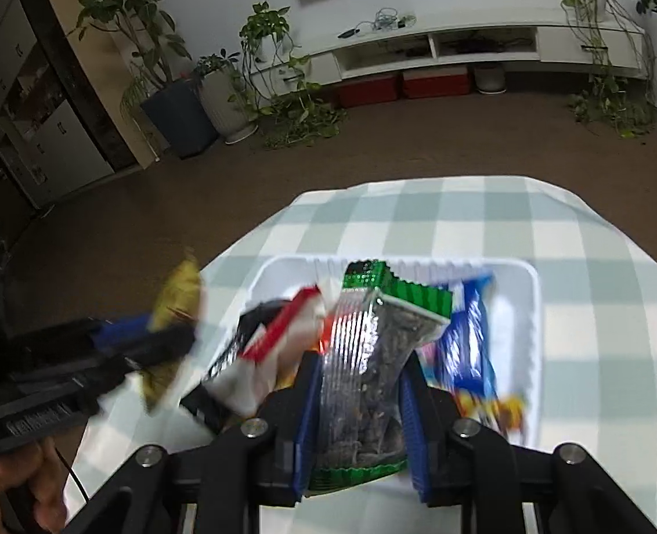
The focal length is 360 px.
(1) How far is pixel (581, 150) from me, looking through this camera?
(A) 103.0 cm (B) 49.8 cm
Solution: A
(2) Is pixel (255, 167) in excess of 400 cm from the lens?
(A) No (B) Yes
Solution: A
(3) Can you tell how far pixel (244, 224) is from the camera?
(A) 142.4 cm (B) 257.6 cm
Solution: A
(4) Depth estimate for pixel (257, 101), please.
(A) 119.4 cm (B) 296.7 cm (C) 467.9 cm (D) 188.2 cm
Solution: D
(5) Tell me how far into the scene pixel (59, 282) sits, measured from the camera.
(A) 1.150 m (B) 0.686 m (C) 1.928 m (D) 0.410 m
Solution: C
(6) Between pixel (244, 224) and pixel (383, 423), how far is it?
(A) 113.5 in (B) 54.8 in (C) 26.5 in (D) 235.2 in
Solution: B
